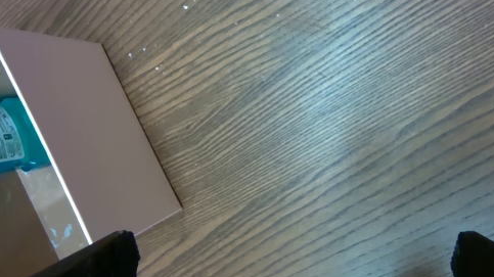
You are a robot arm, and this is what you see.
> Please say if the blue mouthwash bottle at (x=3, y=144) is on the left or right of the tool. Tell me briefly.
My answer: left.
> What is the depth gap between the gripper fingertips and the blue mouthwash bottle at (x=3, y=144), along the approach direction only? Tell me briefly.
Still 196 mm.
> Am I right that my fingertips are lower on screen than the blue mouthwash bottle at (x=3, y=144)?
Yes.
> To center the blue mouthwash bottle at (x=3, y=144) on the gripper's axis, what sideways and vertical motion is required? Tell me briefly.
Go 266 mm to the left and 68 mm down.
